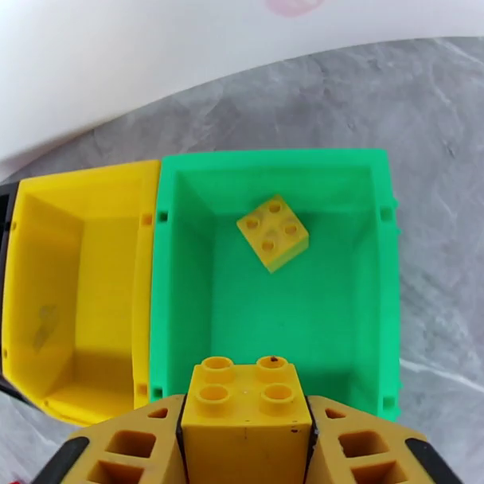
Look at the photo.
left or right from the jaws to the yellow bin at pixel x=77, y=271:
left
left or right from the jaws to the green bin at pixel x=188, y=263:
left
Own-frame vertical gripper shift toward the yellow lego at pixel x=248, y=402:
up
